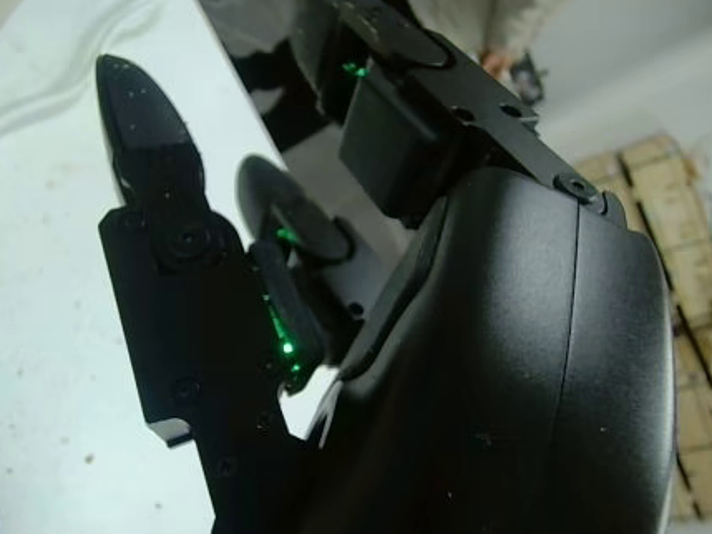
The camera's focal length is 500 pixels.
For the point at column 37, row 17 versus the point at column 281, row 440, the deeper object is the point at column 37, row 17.
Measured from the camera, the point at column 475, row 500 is 5.5 centimetres away.
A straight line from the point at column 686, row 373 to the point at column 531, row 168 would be 337.0 centimetres long.
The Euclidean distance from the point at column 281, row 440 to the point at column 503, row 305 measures 3.5 centimetres.
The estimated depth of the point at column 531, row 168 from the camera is 8.8 centimetres.
